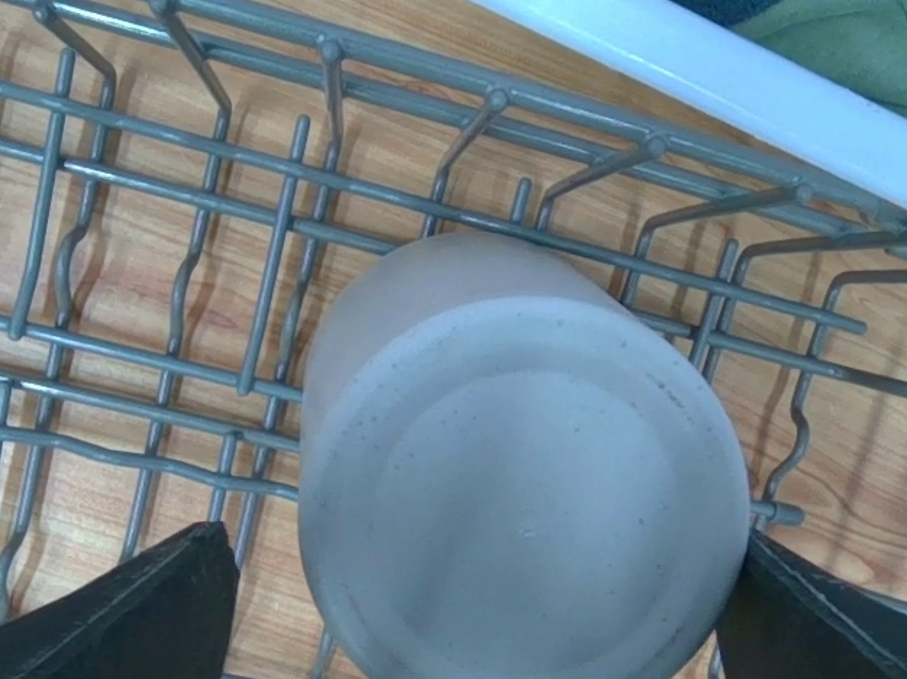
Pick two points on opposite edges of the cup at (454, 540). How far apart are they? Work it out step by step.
Physical size ≈ 5.8 cm
Opposite edges: (346, 655), (652, 330)
Apparent size = √((652 - 346)² + (655 - 330)²) = 446 px
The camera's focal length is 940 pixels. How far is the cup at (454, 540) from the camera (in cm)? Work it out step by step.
Depth = focal length × physical size / apparent size = 940 × 5.8 / 446 = 12.2 cm
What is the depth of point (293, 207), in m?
0.25
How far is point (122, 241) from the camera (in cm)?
24.6
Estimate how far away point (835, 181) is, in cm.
16.8
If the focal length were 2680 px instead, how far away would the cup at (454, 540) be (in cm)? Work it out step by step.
Depth = focal length × physical size / apparent size = 2680 × 5.8 / 446 = 34.9 cm
